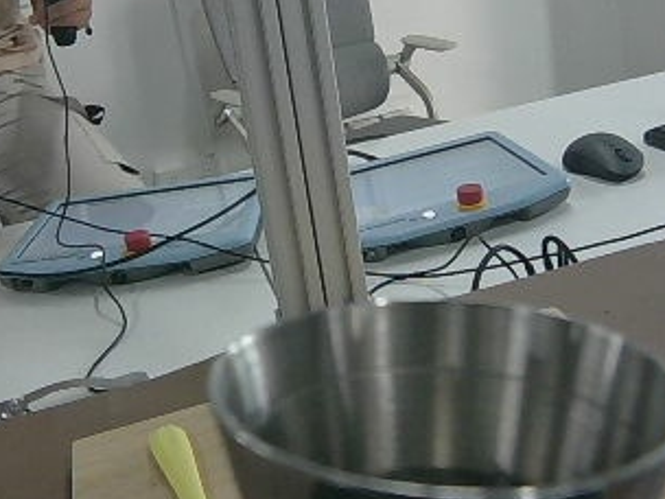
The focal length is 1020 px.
How far is point column 55, row 226 to point column 388, row 187 in cm?
=> roughly 41.0 cm
Please report the distance between the lens and point column 340, row 171. Give it in cm.
=> Roughly 67.8 cm.
i need the depth for point column 523, row 230
Give it in cm.
=> Roughly 109.5 cm from the viewpoint.
How far from the camera would you say point column 55, row 226 is in cm?
=> I'd say 125.1 cm.
How far back from the lens is point column 519, row 156 in cm?
=> Roughly 122.0 cm.
I want the one farther from the camera, point column 388, row 187 or point column 178, row 458.
=> Point column 388, row 187, it's more distant.
How far back from the lens is point column 204, row 427 in cm?
=> I'd estimate 62.9 cm.
